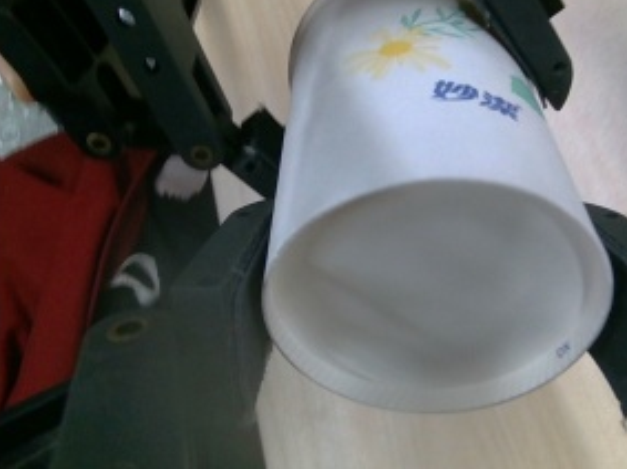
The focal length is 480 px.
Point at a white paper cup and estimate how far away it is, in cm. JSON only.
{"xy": [439, 279], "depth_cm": 6.6}
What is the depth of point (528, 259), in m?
0.064
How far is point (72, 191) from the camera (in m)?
0.289
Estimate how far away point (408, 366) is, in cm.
7.6
